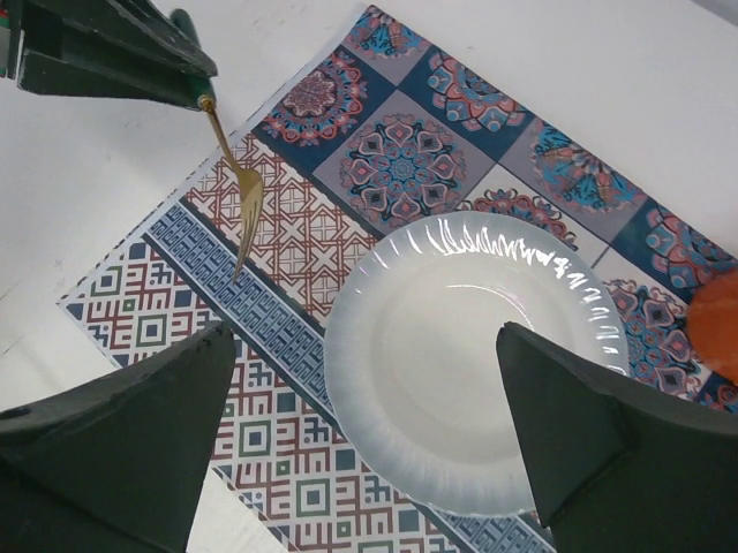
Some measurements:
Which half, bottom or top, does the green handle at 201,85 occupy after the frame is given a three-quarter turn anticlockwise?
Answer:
top
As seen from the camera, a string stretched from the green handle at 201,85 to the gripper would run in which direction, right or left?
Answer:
right
